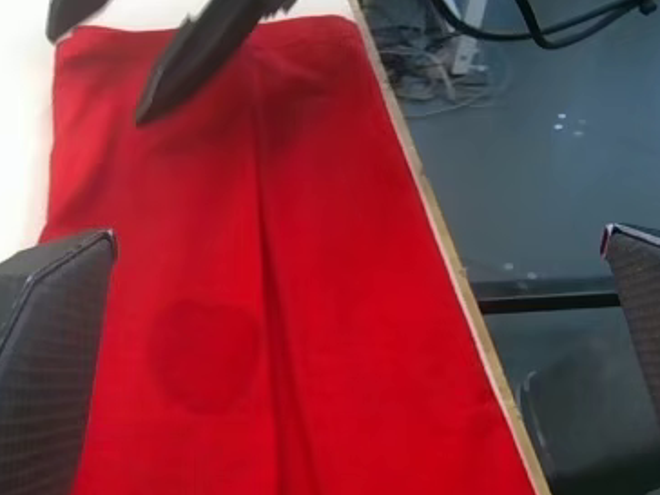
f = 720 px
**Which is more close to camera, the surface at (367,104) or the surface at (385,345)?**
The surface at (385,345) is closest.

**How far from the camera would you say the surface at (80,44) is in centimetres?**
Roughly 34.2 centimeters from the viewpoint.

**What's the range from the camera to the surface at (207,185) in centimetres?**
Around 28.5 centimeters.

**What's the distance from my viewpoint to the surface at (78,262) in centimetres?**
8.5 centimeters from the camera.

**What distance is the surface at (452,363) from the camera at in centimetres?**
Somewhere near 24.2 centimeters.

**Looking at this photo, what's the depth of the surface at (456,485) in centimetres?**
Estimated at 21.4 centimeters.

